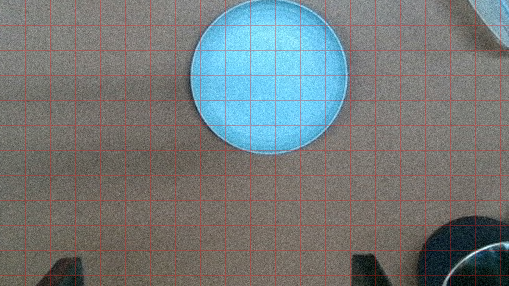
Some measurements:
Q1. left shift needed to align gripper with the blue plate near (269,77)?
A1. nope

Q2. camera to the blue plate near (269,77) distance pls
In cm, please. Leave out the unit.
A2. 59.1

